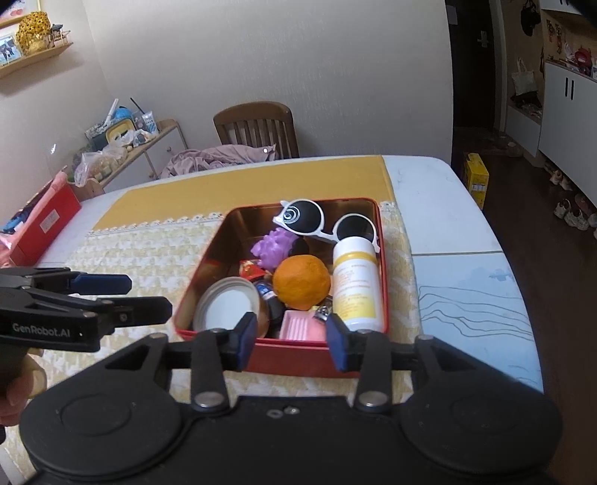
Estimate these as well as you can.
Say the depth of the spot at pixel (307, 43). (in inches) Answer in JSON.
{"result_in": 34.9}

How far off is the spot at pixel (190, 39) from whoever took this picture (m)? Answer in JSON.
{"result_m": 0.899}

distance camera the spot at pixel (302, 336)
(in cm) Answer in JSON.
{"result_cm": 24.4}

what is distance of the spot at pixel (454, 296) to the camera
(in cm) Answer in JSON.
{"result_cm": 26.0}

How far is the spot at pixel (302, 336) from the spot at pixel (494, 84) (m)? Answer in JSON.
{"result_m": 3.161}

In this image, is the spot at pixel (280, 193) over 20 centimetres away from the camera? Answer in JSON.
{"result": true}

